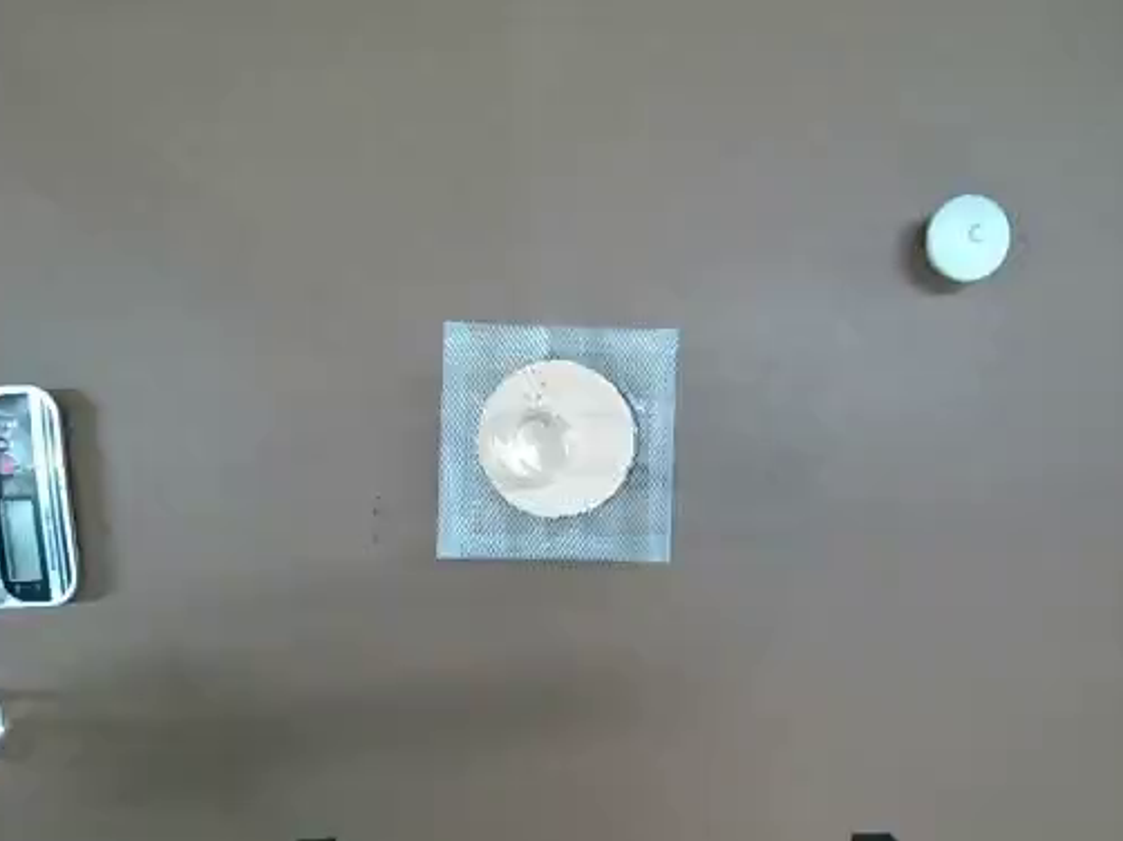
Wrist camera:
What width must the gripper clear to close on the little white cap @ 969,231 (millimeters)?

51 mm.

